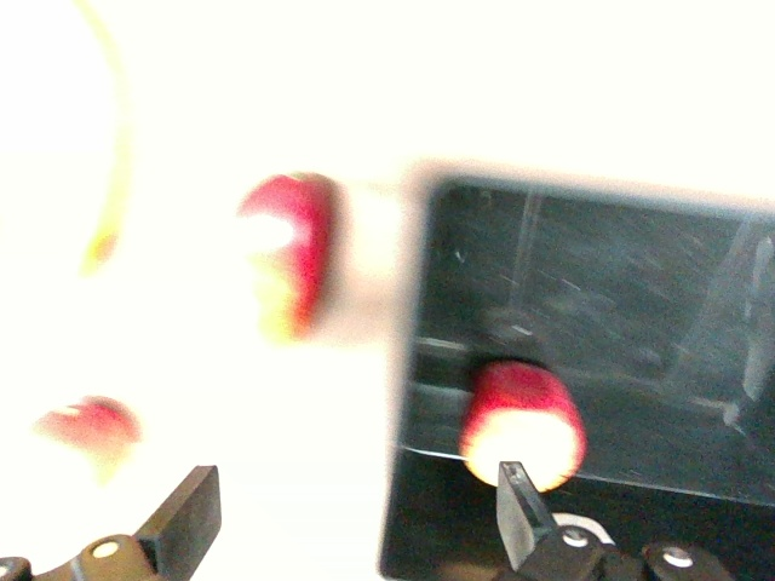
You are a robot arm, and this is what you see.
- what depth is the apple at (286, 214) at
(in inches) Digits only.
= 9.4
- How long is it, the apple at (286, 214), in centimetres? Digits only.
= 9.4
